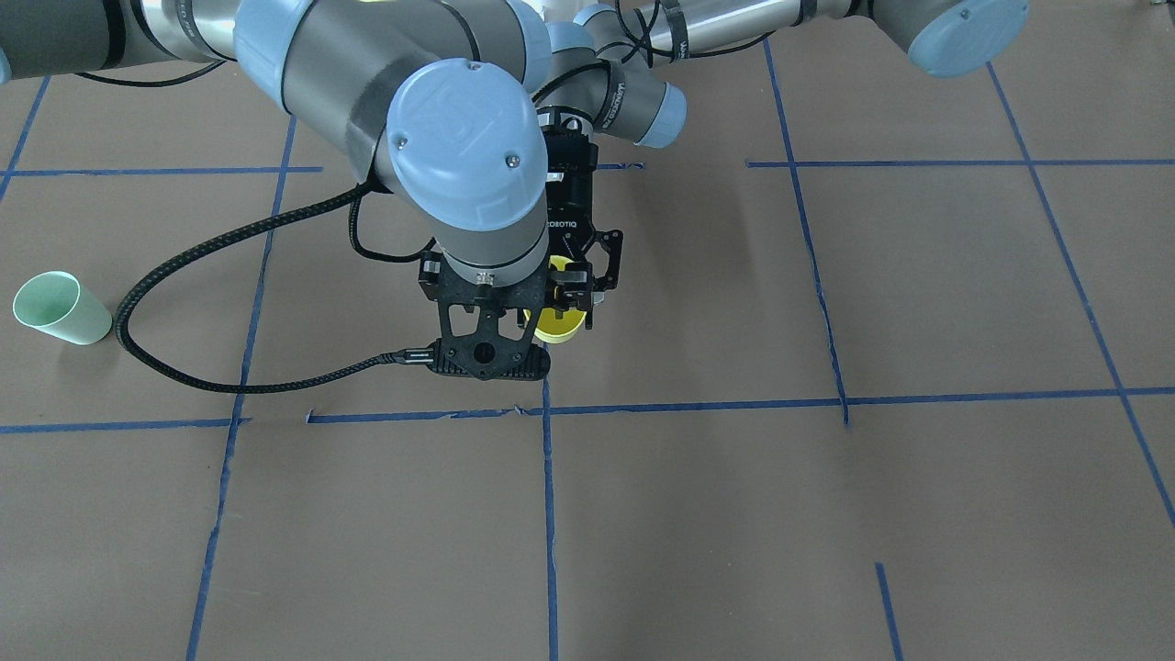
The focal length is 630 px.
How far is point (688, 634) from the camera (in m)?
0.733
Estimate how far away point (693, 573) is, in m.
0.759
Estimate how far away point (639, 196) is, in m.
0.979
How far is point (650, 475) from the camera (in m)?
0.808
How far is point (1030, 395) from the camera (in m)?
0.877
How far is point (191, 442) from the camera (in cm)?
80.0
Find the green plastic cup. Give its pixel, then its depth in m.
(62, 306), 0.821 m
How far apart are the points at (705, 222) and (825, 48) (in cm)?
45.3
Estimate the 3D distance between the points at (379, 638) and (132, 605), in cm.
28.4
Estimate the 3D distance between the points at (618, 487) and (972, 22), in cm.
66.4
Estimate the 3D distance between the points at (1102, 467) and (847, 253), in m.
0.433
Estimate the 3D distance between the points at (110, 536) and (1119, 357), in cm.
135.6
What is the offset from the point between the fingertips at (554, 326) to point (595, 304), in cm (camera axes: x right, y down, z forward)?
4.2, -2.3, -0.4
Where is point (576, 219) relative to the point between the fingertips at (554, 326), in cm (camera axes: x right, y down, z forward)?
2.3, -11.3, 0.5
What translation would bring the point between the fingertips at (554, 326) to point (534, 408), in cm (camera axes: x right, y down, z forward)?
-3.6, 10.5, 16.9
